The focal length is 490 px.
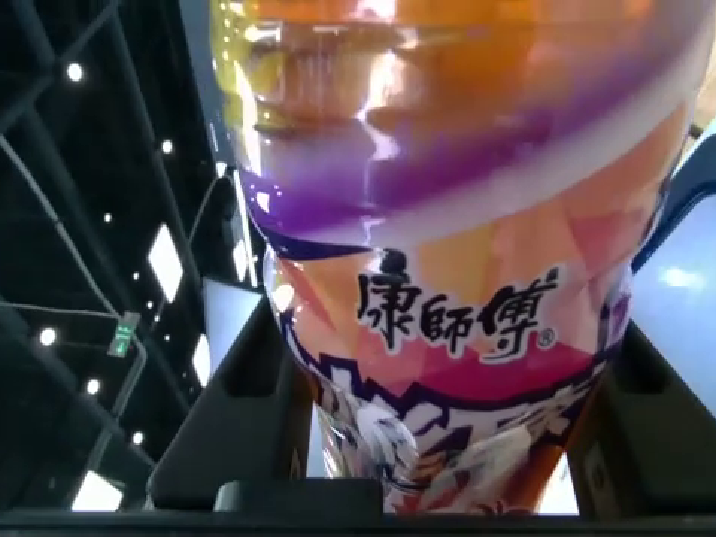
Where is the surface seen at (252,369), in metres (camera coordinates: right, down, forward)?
(-0.018, 0.018, 0.088)

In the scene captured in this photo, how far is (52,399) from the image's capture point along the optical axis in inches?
147.66

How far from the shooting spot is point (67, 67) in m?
3.468

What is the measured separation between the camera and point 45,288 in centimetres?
358.8

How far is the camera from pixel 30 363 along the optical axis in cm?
357.1

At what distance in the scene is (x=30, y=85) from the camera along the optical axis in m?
3.267

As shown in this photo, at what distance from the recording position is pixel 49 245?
3.558 metres

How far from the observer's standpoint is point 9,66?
10.302 ft

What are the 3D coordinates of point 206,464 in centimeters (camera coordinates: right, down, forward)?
(-2.1, 2.7, 7.0)

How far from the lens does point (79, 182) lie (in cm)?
369.2

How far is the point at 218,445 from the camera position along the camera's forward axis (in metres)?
0.072
